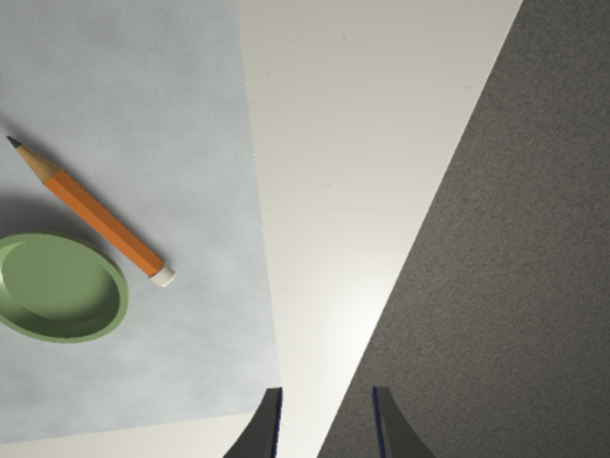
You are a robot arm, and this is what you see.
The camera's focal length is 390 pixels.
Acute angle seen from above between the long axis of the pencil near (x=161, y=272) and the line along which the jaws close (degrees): 59°
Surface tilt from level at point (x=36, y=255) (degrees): 0°
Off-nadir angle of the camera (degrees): 29°
